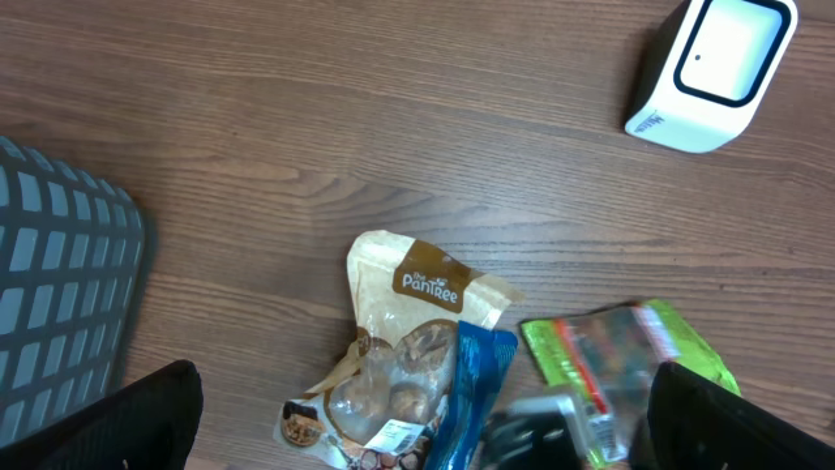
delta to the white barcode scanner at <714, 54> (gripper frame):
24.9 cm right / 5.5 cm up / 31.6 cm forward
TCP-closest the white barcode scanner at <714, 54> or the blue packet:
blue packet
